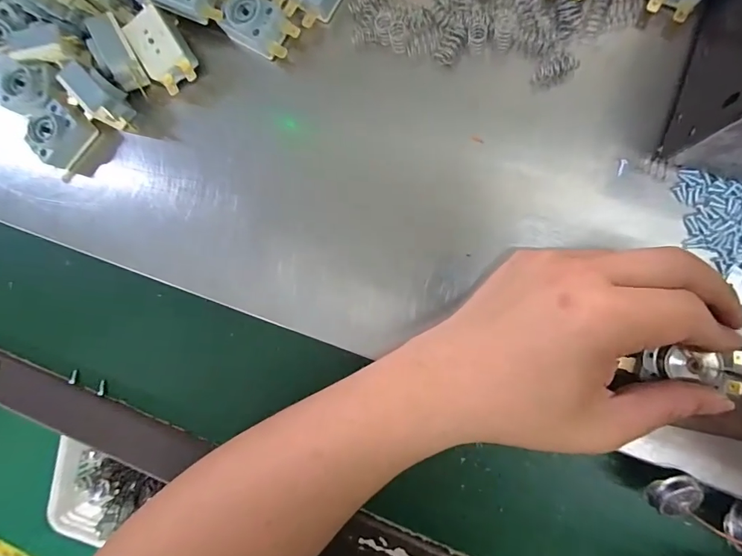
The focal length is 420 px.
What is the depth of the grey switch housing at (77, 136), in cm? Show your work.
Endpoints: (29, 116), (96, 168)
Actual size ≈ 5.7 cm
Apparent size = √((96 − 29)² + (168 − 116)²) = 85 px
Depth = focal length × actual size ÷ apparent size = 420 × 5.7 ÷ 85 = 28.2 cm
